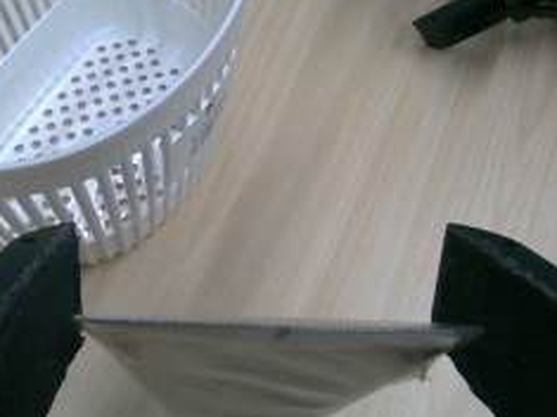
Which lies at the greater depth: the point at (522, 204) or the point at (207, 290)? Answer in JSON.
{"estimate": "point at (522, 204)"}

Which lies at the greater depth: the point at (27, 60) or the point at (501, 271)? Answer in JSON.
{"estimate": "point at (27, 60)"}

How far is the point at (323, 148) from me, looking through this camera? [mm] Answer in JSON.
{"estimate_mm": 265}

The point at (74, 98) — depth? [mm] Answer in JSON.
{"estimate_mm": 252}

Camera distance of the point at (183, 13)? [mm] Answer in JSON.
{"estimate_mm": 252}

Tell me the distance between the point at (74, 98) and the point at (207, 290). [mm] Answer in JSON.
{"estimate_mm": 120}

